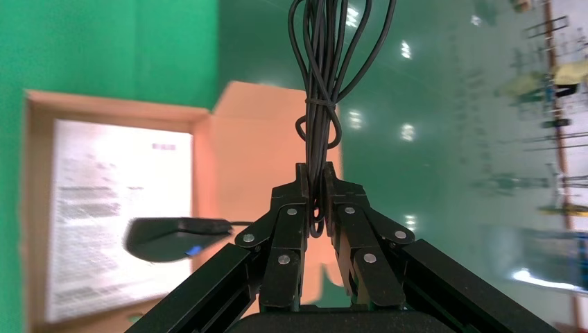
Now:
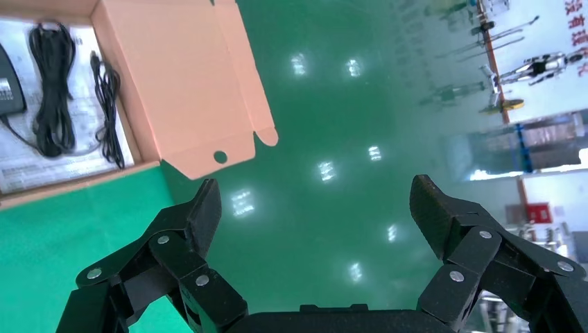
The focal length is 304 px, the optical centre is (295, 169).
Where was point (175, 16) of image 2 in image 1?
[274, 131]
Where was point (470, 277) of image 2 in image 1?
on the gripper
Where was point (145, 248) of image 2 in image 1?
on the gripper
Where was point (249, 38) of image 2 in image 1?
[341, 153]
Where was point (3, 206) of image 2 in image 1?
out of view
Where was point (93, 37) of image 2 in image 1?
[187, 141]
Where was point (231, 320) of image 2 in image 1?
on the gripper
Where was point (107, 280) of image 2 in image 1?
on the gripper
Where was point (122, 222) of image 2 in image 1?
out of view
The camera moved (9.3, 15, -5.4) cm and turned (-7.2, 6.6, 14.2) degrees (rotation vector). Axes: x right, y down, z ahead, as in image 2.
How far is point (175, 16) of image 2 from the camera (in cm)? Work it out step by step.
Match in image 1: (274, 131)
Lens distortion: small
Without the rotation = (274, 131) rotated by (7.2, -6.6, -14.2) degrees = (224, 102)
Parallax in y = 102 - 16 = 86 px
Pixels from centre = 102 - 169 = -67 px
Depth = (focal length * move down - pixels from centre * move ahead) / parallax = (304 * 15 - (-67) * (-5.4)) / 86 = (4560 - 361.8) / 86 = 4198.2 / 86 = 48.8 cm
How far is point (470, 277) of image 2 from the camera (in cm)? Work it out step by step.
Match in image 1: it moves with the camera, so can't triangulate
Depth ~ 7.9 cm
